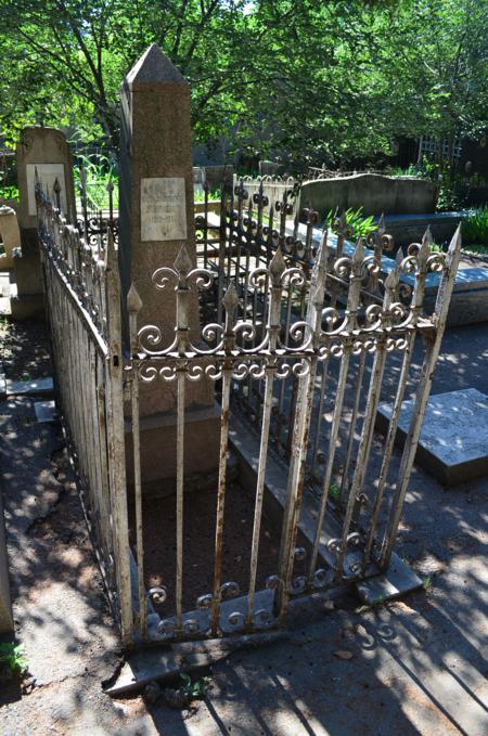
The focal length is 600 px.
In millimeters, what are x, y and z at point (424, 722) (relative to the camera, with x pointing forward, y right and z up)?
(2836, 856, -1682)

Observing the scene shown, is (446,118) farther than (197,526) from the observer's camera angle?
Yes

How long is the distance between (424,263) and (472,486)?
98.5 inches

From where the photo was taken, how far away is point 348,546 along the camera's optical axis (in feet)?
12.4

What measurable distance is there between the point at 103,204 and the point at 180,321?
10.6 meters

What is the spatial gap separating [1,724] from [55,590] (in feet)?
2.85

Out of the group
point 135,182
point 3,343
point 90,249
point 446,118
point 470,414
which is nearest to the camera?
point 90,249

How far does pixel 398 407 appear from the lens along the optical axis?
130 inches

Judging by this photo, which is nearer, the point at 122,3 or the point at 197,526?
the point at 197,526

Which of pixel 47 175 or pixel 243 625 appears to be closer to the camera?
pixel 243 625

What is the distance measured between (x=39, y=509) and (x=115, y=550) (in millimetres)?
1483

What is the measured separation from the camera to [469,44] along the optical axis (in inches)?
655

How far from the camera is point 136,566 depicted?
3611 millimetres

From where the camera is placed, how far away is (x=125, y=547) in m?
2.90

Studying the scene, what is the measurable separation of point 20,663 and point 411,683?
6.46 ft

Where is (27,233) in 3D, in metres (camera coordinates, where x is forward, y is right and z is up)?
(7.87, -2.85, 1.77)

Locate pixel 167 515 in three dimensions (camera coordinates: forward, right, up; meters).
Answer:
(4.53, -0.58, -1.12)

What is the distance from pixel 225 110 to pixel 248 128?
19.8 inches

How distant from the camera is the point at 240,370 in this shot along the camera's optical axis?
278 cm

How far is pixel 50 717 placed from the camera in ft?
9.08

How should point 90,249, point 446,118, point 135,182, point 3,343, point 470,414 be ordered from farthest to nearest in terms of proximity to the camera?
point 446,118
point 3,343
point 470,414
point 135,182
point 90,249

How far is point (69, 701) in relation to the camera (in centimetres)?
285

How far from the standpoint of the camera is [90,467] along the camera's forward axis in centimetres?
365
